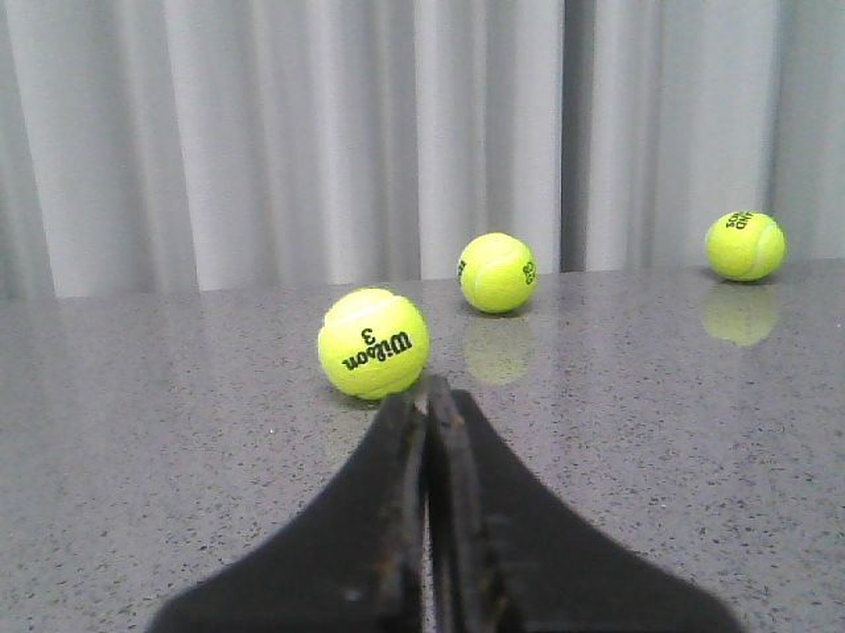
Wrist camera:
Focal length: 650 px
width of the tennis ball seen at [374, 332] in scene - 6.5 centimeters.
